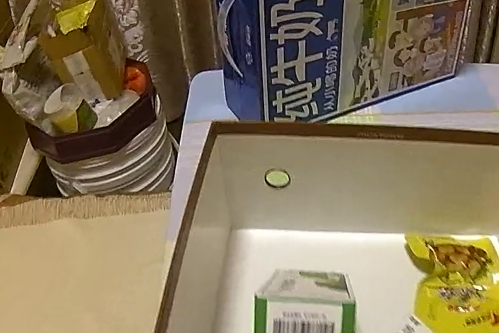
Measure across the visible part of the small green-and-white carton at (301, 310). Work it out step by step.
Actual span ≈ 5.5 cm
Endpoints: (254, 308), (356, 314)
Span in pixels = √((356 − 254)² + (314 − 308)²) = 102 px
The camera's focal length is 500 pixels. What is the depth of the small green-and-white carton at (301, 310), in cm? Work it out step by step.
Depth = focal length × actual span ÷ span in pixels = 500 × 5.5 ÷ 102 = 27.0 cm
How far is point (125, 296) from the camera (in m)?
0.71
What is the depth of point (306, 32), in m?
0.43
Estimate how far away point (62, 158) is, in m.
0.92
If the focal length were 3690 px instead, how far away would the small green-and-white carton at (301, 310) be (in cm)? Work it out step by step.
Depth = focal length × actual span ÷ span in pixels = 3690 × 5.5 ÷ 102 = 199.0 cm
